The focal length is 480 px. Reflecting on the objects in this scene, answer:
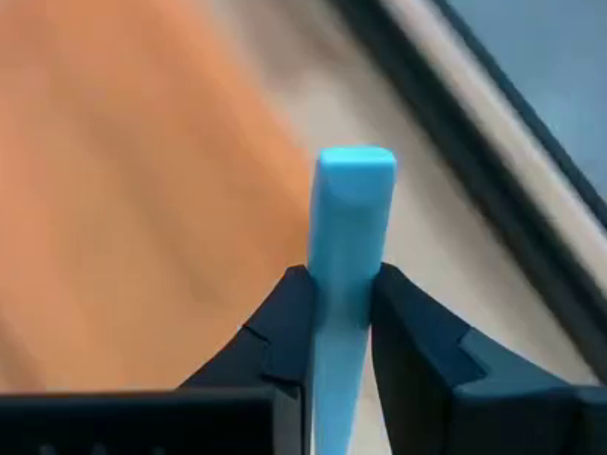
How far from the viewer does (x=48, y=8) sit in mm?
271

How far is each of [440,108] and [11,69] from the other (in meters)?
0.235

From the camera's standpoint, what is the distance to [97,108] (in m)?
0.261

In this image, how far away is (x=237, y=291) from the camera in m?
0.243

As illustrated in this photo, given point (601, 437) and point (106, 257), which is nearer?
point (601, 437)

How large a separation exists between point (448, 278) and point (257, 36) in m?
0.160

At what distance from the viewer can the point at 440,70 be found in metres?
0.244

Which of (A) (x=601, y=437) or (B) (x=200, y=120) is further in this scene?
(B) (x=200, y=120)

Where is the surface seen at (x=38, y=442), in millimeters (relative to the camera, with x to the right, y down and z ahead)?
(-19, 15, 35)

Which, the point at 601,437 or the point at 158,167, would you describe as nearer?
the point at 601,437

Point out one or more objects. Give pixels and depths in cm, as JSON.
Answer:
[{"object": "teal-handled utensil", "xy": [345, 249], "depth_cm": 9.5}]

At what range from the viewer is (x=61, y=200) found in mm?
256

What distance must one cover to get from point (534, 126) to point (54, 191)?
0.253 meters

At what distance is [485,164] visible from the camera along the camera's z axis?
23.7cm

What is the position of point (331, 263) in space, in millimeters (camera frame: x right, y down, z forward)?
(6, 7, 97)

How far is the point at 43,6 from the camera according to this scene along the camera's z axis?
0.890 ft

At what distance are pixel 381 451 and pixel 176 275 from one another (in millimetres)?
130

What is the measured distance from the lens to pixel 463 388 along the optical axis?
6.0 cm
